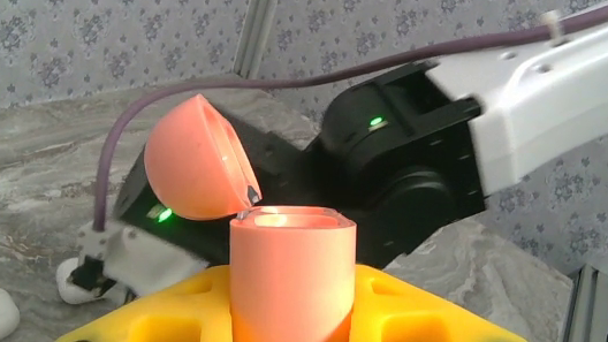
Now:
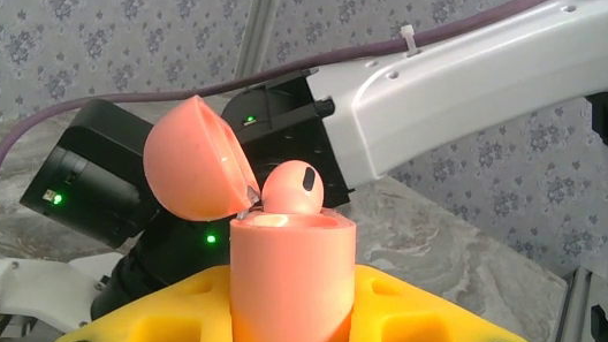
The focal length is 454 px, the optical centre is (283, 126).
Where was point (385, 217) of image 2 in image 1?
hidden
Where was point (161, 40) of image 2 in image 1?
[159, 27]
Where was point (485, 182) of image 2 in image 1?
hidden
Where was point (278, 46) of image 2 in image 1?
[279, 34]
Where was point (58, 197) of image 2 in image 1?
moved
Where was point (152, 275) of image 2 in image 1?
moved
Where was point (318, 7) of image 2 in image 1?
out of view
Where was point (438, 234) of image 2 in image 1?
[443, 231]
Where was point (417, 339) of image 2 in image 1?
on the gripper
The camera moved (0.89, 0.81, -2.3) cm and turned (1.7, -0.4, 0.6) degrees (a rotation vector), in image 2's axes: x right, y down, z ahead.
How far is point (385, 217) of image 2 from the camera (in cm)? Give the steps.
Match in image 1: hidden, so can't triangulate
Depth by eye ~ 68.2 cm
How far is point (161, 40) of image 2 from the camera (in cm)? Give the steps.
Match in image 1: (159, 27)
Lens distortion: small
Without the rotation = (159, 27) rotated by (-1.7, 0.4, -0.6) degrees = (162, 42)
Parallax in y = 42 - 40 = 2 px, too small to triangulate
Depth by eye ~ 82.5 cm
